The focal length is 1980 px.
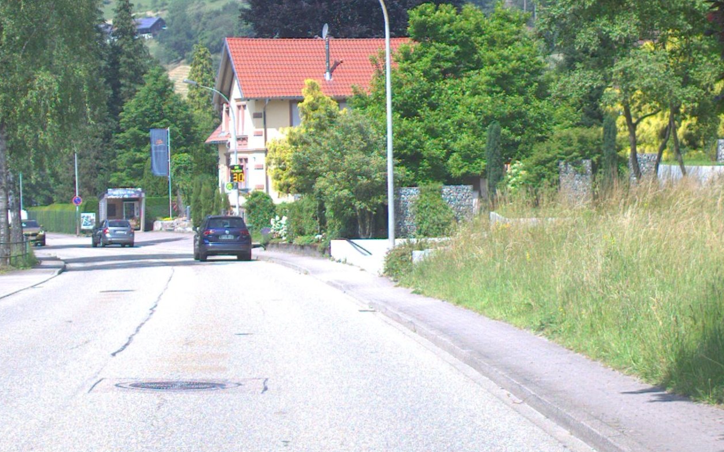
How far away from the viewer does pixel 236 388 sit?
1735 centimetres

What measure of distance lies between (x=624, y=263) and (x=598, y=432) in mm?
8114

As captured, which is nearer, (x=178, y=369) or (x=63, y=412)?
(x=63, y=412)

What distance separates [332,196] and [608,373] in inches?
2186

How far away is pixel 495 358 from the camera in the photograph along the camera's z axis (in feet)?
63.3

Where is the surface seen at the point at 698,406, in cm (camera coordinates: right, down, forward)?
(241, 128, 1422)

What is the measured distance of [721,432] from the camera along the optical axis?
12.5m

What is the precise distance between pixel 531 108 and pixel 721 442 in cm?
6048

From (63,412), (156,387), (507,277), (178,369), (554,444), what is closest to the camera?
(554,444)

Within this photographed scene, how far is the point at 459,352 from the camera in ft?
71.8

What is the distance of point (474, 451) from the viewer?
41.6 feet

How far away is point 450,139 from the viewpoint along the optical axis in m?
71.6

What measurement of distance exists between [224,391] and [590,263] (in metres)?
7.20

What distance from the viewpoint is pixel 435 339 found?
2398cm

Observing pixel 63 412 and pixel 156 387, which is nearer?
pixel 63 412

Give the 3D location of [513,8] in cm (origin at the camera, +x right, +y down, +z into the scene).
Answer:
(577, -824, 7576)

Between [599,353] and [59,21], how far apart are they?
43587mm

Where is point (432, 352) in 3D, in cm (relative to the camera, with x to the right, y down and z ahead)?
(78, 138, 2186)

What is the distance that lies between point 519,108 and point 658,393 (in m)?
56.9

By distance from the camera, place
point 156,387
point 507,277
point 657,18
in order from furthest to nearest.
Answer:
point 657,18 → point 507,277 → point 156,387

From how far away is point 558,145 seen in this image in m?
63.9

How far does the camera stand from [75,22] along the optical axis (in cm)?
6950
